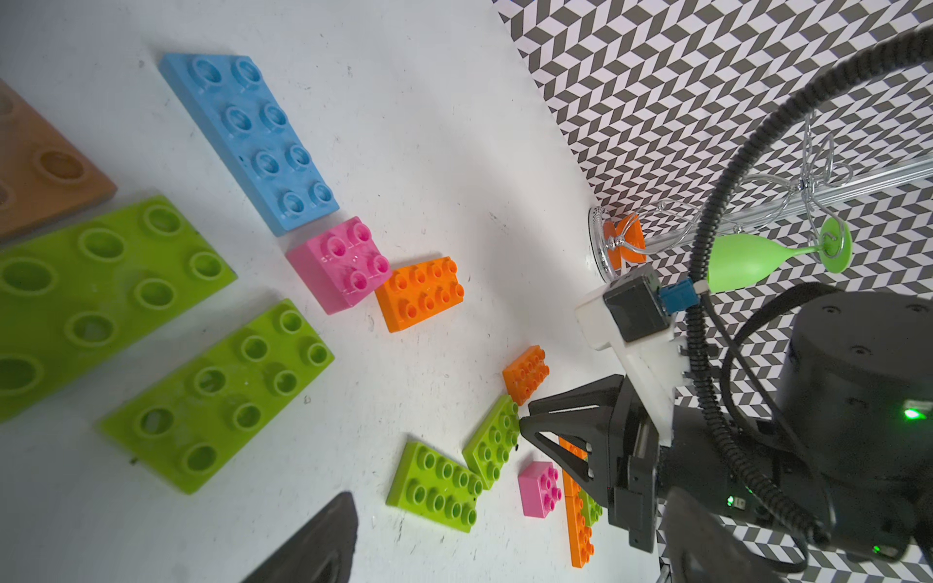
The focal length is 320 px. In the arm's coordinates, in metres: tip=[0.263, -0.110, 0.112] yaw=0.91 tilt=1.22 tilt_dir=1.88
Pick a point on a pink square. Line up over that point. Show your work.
Pink square: at (338, 262)
Going straight down, the gripper lands at: (309, 483)
Error right in the picture: about -0.019 m, after correcting for the viewing angle (in raw pixels, the point is right of the landing spot)
Error up in the picture: about 0.088 m
Picture right, in the arm's axes = (cos(yaw), sin(yaw)) = (cos(0.91), sin(0.91)) = (0.614, 0.790)
Picture up, in the arm's axes = (-sin(yaw), cos(yaw)) = (-0.790, 0.614)
Move = error right * picture right + error up * picture up = -0.019 * (0.614, 0.790) + 0.088 * (-0.790, 0.614) = (-0.081, 0.039) m
Target = tip + move = (0.263, -0.110) + (-0.081, 0.039) = (0.182, -0.071) m
Distance to move = sqrt((-0.081)^2 + 0.039^2) = 0.090 m
Lined up before moving (within 0.02 m)? 0.090 >= 0.02, so no
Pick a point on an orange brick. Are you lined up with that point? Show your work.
Orange brick: at (423, 288)
Going straight down, the gripper lands at: (309, 483)
Error right in the picture: about 0.044 m
Error up in the picture: about 0.104 m
Picture right, in the arm's axes = (cos(yaw), sin(yaw)) = (cos(0.91), sin(0.91)) = (0.614, 0.790)
Picture up, in the arm's axes = (-sin(yaw), cos(yaw)) = (-0.790, 0.614)
Move = error right * picture right + error up * picture up = 0.044 * (0.614, 0.790) + 0.104 * (-0.790, 0.614) = (-0.055, 0.099) m
Target = tip + move = (0.263, -0.110) + (-0.055, 0.099) = (0.208, -0.011) m
Distance to move = sqrt((-0.055)^2 + 0.099^2) = 0.113 m
Lined up (within 0.02 m)? 0.113 >= 0.02, so no
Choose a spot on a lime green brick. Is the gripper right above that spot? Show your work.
Lime green brick: at (186, 426)
Going straight down, the gripper lands at: (309, 483)
Error right in the picture: about -0.051 m
Error up in the picture: about 0.018 m
Picture right, in the arm's axes = (cos(yaw), sin(yaw)) = (cos(0.91), sin(0.91)) = (0.614, 0.790)
Picture up, in the arm's axes = (-sin(yaw), cos(yaw)) = (-0.790, 0.614)
Move = error right * picture right + error up * picture up = -0.051 * (0.614, 0.790) + 0.018 * (-0.790, 0.614) = (-0.046, -0.029) m
Target = tip + move = (0.263, -0.110) + (-0.046, -0.029) = (0.217, -0.139) m
Distance to move = sqrt((-0.046)^2 + (-0.029)^2) = 0.054 m
Lined up (within 0.02 m)? 0.054 >= 0.02, so no
